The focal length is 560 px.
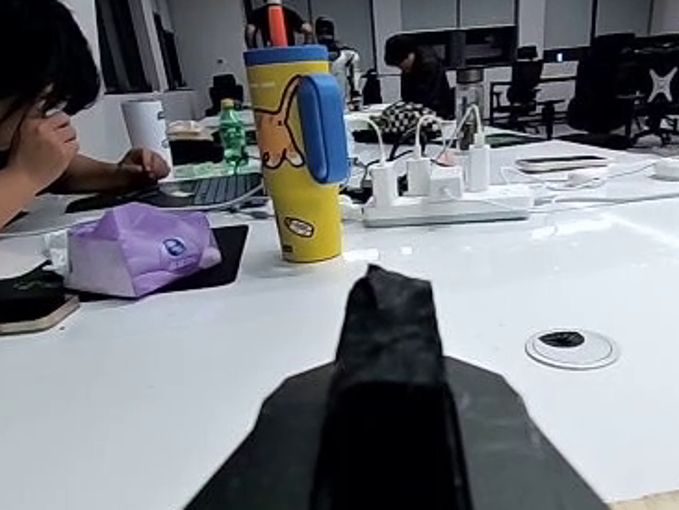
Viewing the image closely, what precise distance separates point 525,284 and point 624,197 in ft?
1.175

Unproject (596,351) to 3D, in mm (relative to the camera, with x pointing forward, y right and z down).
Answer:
(341, 164, 61)

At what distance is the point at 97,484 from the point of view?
27.5 centimetres

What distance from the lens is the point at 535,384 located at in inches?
12.26

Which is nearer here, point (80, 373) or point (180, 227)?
point (80, 373)

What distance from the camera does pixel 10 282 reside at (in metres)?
0.609

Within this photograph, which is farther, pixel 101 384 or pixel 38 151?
pixel 38 151

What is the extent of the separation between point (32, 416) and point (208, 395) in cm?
10.6

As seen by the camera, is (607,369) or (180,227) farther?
(180,227)

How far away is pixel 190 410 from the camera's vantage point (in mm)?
336

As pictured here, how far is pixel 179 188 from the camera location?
44.72 inches

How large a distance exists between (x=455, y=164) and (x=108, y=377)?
54.1 cm

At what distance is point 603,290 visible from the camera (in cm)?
44.0

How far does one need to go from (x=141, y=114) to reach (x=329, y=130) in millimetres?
856

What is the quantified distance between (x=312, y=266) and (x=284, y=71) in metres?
0.186

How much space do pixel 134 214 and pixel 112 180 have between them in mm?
634

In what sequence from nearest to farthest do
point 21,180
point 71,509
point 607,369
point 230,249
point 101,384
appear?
point 71,509, point 607,369, point 101,384, point 230,249, point 21,180

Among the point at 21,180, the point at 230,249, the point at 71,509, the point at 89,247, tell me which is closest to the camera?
the point at 71,509

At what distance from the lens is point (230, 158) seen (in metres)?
1.427

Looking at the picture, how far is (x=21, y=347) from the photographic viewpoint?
467mm

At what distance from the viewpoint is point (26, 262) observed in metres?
0.735

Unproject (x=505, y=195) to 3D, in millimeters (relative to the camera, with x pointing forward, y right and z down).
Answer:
(709, 210, -74)

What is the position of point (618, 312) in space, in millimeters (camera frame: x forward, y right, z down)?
(396, 205, 42)
